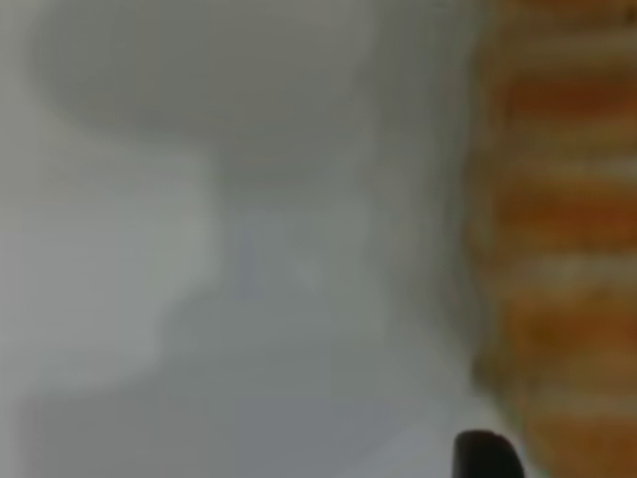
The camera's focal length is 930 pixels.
Give the depth of the spot at pixel x=75, y=423 relative to the camera. A rough figure will do.
Answer: 0.19 m
Find the distance between the spot at pixel x=139, y=261 and the camera. A rough figure will do.
Answer: 0.19 m
I'd like the distance from the camera to the spot at pixel x=412, y=293. A rough figure will do.
Answer: 0.19 m
Is the spot at pixel x=427, y=443 less than 0.1 m out from the lens? (Y/N)
Answer: N
How far away from the viewer does the spot at pixel x=183, y=442 sit? A rough figure will do.
Answer: 0.19 m
distance from camera to the spot at pixel x=387, y=296? A rough figure will do.
Answer: 0.19 m
Along the viewing direction, how far away is the spot at pixel x=329, y=477? A rough figure will do.
Answer: 0.19 m
